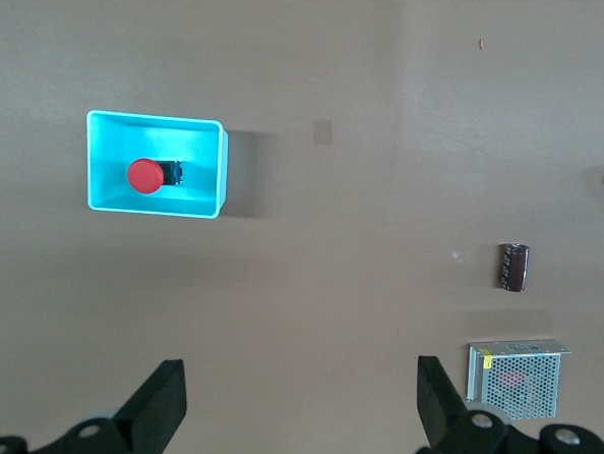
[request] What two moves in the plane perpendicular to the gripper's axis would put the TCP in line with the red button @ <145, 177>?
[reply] Shift 18.8 centimeters to the left and 8.3 centimeters up.
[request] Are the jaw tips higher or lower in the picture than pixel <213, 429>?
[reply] In the picture, the jaw tips appear higher than pixel <213, 429>.
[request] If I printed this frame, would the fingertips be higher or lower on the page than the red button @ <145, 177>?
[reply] The fingertips are lower in the frame.
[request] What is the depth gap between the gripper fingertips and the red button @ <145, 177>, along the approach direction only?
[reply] 26.9 centimeters forward.
